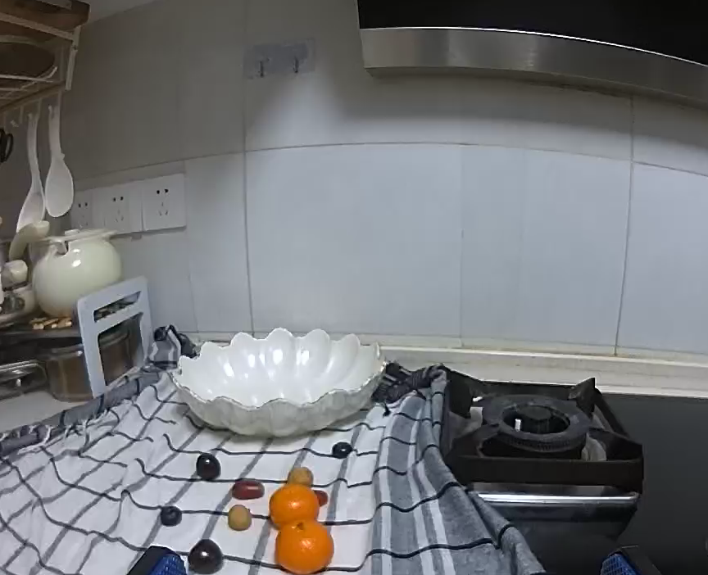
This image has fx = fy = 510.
camera to pixel (141, 233) distance pls
Tell me briefly. -> Its depth is about 83.0 cm.
What's the distance between pixel (400, 237) and pixel (181, 443)? Tell me briefly. -> ~42.5 cm
Distance of pixel (400, 237) from the lens? Tell me briefly. -> Somewhere near 75.9 cm.
